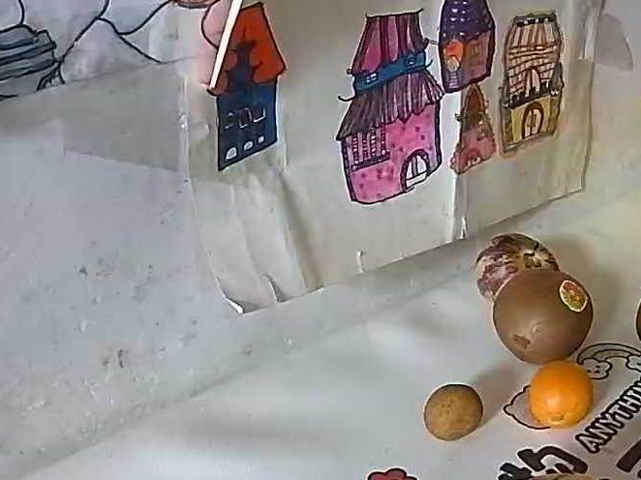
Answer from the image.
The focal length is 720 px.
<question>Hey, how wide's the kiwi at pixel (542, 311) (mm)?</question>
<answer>56 millimetres</answer>
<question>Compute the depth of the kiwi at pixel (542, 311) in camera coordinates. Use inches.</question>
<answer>15.4 inches</answer>
